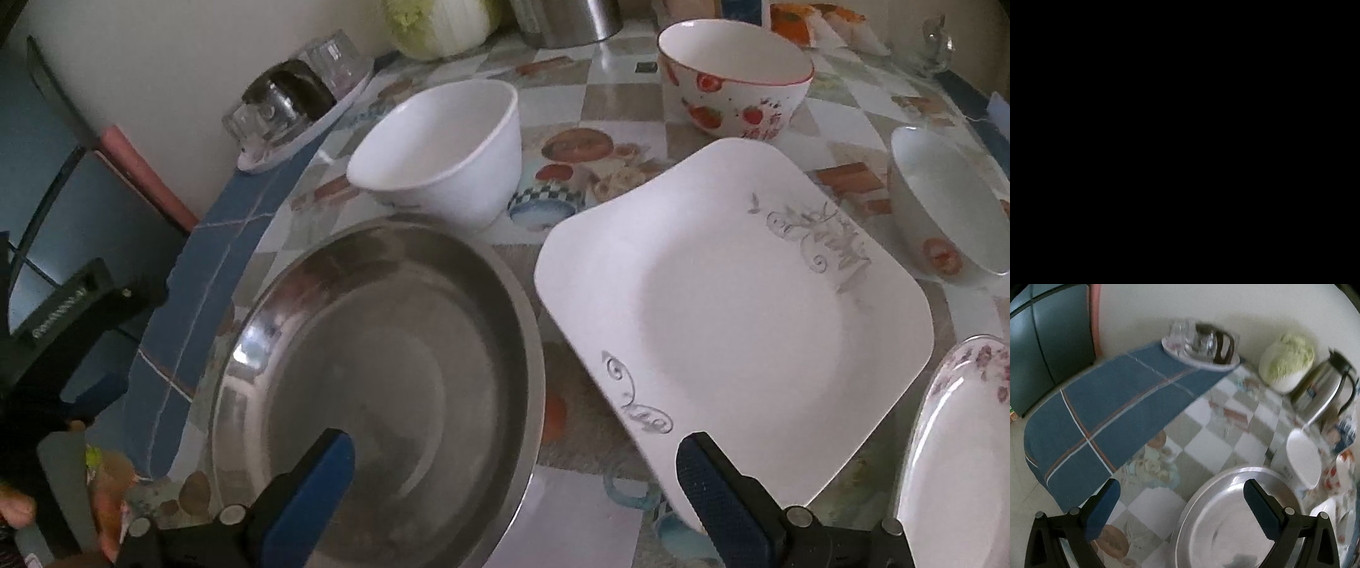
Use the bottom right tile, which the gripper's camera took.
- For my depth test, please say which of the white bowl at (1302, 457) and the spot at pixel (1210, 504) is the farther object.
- the white bowl at (1302, 457)
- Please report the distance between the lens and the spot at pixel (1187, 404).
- 289 mm
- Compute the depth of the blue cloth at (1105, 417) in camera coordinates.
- 237 mm
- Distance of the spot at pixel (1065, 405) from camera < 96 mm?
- nope
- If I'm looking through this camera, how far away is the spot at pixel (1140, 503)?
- 167 mm
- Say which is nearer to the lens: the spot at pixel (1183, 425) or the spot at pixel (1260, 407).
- the spot at pixel (1183, 425)
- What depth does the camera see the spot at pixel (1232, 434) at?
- 266 mm
